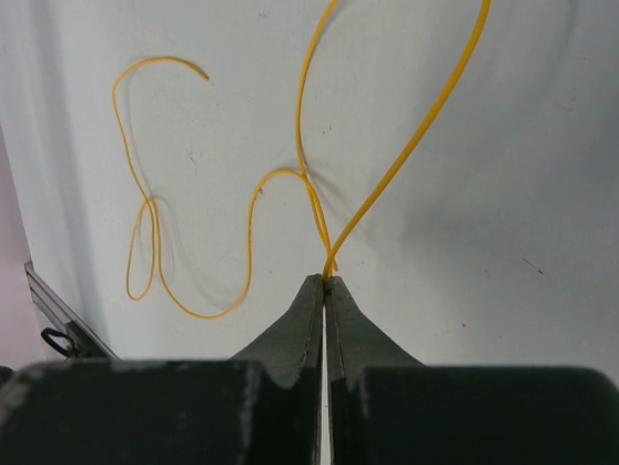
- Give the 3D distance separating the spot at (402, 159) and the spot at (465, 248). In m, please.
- 0.042 m
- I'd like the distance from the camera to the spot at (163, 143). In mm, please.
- 302 mm
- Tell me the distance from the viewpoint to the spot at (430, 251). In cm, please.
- 17.0 cm
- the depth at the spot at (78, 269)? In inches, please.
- 20.7 in
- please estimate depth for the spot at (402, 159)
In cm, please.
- 16.9 cm
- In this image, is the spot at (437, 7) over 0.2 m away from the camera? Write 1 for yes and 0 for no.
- 0
